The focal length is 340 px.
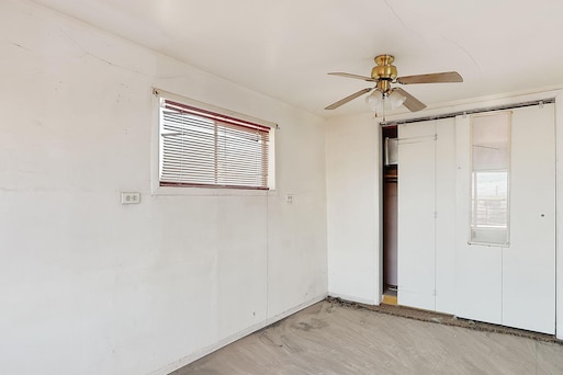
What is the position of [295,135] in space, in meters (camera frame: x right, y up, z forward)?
(0.18, 0.62, 4.06)

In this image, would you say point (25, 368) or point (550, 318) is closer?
point (25, 368)

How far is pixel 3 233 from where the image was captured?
1.94 m

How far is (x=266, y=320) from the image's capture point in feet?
11.7

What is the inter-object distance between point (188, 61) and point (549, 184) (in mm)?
3477

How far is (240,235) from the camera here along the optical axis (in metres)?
3.30

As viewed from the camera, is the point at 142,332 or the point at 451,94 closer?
the point at 142,332

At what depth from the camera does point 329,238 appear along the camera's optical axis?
457cm

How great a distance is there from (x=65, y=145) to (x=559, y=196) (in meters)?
4.02

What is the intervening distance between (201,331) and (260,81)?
2288 millimetres

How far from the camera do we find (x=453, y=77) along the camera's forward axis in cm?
209

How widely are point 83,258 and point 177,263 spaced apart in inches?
27.2

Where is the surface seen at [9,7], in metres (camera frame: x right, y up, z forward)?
(-1.47, 0.98, 1.98)

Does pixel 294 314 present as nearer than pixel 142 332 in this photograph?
No

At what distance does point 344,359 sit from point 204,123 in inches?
92.3

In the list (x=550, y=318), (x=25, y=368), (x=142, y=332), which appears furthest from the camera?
(x=550, y=318)

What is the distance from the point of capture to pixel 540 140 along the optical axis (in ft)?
10.4

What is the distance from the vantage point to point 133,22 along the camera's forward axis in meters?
2.23

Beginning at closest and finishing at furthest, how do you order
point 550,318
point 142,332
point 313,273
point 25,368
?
point 25,368, point 142,332, point 550,318, point 313,273

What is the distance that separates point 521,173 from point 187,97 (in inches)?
128

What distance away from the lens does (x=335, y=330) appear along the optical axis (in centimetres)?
343

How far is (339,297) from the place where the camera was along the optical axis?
14.6 ft

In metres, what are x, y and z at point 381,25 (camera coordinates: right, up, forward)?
(0.63, 1.02, 2.12)
